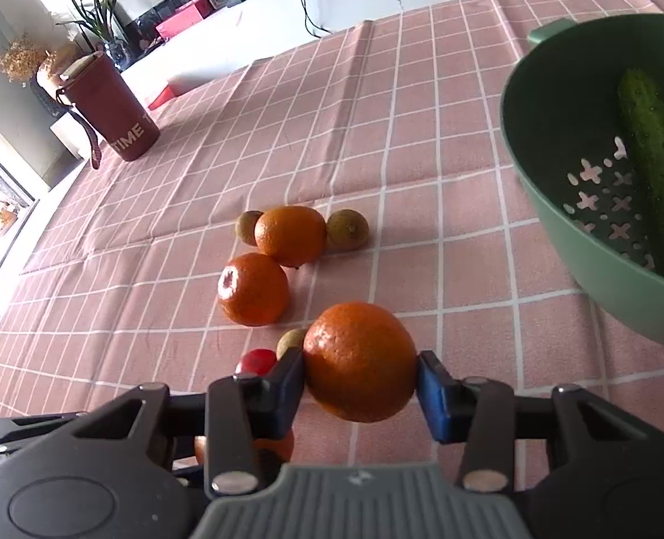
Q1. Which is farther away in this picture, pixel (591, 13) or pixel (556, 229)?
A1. pixel (591, 13)

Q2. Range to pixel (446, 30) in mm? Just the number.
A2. 390

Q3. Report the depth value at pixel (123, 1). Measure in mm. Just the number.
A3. 1688

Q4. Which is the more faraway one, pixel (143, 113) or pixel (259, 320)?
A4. pixel (143, 113)

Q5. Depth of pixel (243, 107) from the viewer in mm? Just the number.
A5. 469

